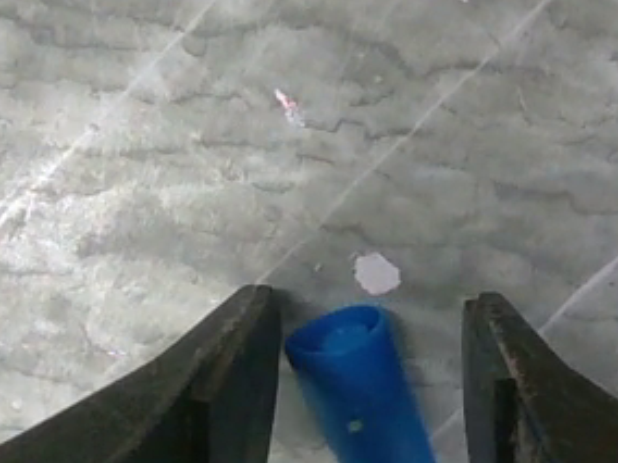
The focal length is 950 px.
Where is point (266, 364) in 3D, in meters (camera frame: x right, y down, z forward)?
(-0.006, 0.020, 0.145)

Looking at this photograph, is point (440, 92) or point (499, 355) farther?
point (440, 92)

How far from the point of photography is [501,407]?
97mm

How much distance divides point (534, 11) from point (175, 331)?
3.00 inches

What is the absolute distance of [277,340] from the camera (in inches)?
6.06

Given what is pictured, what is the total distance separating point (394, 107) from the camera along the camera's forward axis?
0.468 feet

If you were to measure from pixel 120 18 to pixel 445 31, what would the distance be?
48 mm

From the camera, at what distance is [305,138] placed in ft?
0.477

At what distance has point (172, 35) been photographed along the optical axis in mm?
142

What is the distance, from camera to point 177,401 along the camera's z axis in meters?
0.099

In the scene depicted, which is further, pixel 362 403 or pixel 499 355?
pixel 362 403

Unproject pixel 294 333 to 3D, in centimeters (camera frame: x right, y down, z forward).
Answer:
(-0.2, 1.6, 15.3)

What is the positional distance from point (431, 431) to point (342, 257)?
0.114 feet

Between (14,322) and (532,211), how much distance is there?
0.085 meters

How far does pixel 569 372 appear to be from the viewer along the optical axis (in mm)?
103

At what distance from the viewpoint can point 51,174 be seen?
0.491 ft

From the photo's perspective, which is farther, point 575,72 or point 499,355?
point 575,72

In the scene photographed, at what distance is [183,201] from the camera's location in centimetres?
15.0

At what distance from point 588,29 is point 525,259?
38mm

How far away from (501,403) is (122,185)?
75 millimetres

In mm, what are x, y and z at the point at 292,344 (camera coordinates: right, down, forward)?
(-2, 18, 151)
